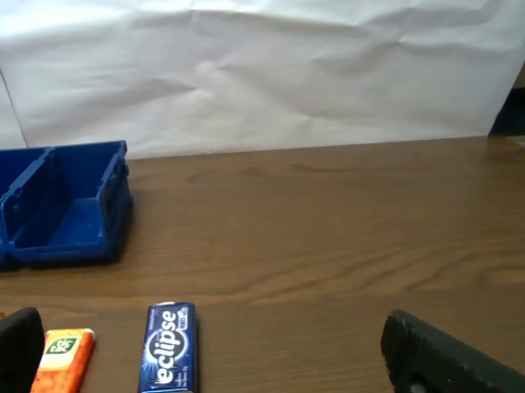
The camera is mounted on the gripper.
Suppose someone rolled the orange pack near (68,342) directly at the blue pack near (167,370). Would it head toward the right or left of the photo?
Right
Which way, right or left in the camera view, would the blue pack near (167,370) need to slide to close the horizontal gap with the orange pack near (68,342)?
Left
